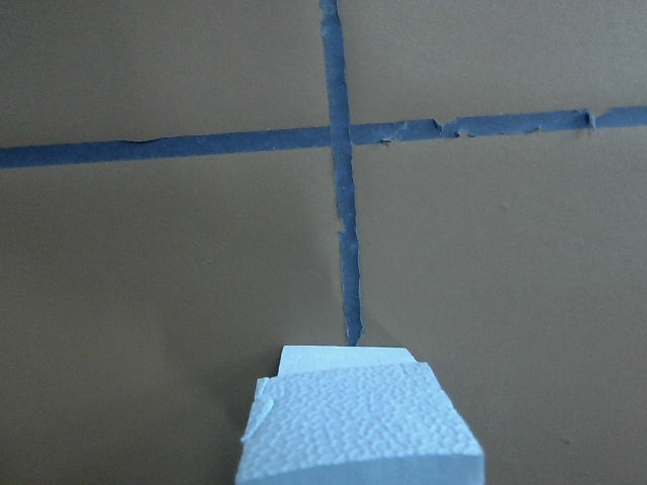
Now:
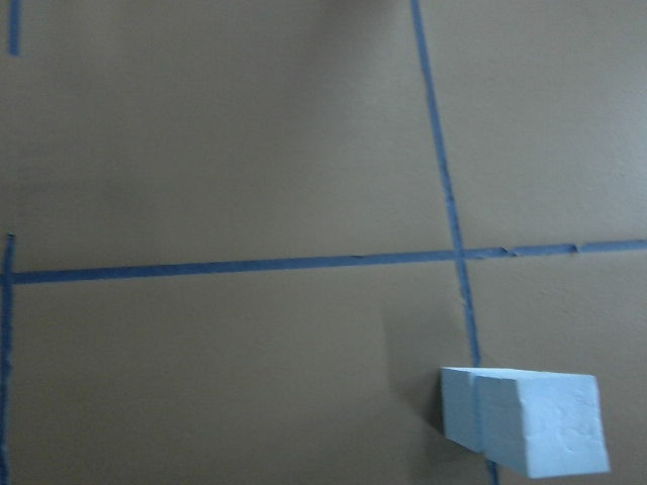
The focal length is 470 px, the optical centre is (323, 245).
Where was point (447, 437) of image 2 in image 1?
hidden
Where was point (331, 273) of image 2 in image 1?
[83, 171]
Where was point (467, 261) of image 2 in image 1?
[356, 148]
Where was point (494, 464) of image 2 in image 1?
out of view
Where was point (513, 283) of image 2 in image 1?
[444, 191]
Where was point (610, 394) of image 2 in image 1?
[605, 394]
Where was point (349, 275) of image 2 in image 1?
[118, 174]
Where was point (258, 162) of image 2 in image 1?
out of view
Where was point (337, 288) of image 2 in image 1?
[94, 199]
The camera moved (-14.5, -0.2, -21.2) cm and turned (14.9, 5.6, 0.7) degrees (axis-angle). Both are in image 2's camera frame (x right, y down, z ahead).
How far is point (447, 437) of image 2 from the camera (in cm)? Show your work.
Same point in image 1: hidden, so can't triangulate
Estimated depth ~ 40.7 cm
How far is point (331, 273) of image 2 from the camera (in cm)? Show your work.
Same point in image 1: (83, 171)
Lens distortion: small
Corrected for the turn = (83, 171) rotated by (-14.9, -5.6, -0.7) degrees = (23, 297)
Disparity in x = 23 - 331 = -308 px
Pixels from centre = 23 - 323 = -300 px
Depth = (focal length * move right - pixels from centre * move ahead) / disparity = (470 * (-14.5) - (-300) * (-21.2)) / (-308) = (-6815 - 6360) / (-308) = -13175 / (-308) = 42.8 cm
